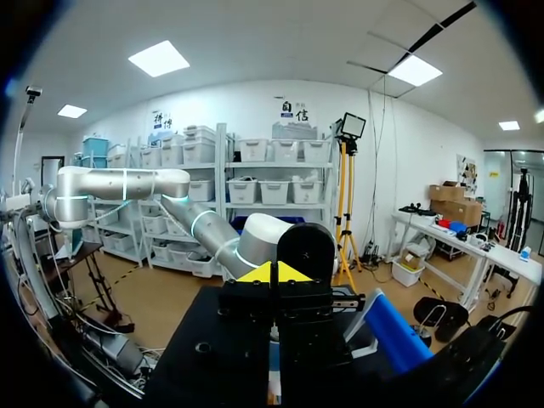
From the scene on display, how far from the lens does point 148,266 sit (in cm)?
197.2

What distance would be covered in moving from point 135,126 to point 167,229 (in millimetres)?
1920

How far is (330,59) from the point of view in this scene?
1.545 metres

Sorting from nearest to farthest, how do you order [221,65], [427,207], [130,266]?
[221,65]
[130,266]
[427,207]

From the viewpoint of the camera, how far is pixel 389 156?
2286mm

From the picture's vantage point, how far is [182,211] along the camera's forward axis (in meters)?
0.485

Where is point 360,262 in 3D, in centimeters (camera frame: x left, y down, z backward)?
(-126.4, 94.4, -233.4)

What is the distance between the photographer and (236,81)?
2136mm

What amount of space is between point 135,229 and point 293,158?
7.842 ft

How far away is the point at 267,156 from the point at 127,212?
2618mm

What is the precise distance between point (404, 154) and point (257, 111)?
2.348 m

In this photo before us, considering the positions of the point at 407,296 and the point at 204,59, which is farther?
the point at 204,59

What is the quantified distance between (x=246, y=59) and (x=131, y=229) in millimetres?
2714

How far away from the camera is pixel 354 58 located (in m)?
1.435

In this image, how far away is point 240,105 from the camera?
218.5cm

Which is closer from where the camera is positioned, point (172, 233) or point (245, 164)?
point (245, 164)

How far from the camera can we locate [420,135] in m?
2.232

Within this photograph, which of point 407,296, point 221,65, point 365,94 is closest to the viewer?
point 407,296

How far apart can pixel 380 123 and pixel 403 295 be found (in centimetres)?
237.1

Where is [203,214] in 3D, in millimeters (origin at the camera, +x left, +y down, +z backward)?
(198, 44, -464)

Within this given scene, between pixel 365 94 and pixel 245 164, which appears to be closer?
pixel 245 164

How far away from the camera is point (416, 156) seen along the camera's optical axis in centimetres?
228.1

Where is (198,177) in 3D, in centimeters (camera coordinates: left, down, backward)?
(102.8, -28.6, -222.1)
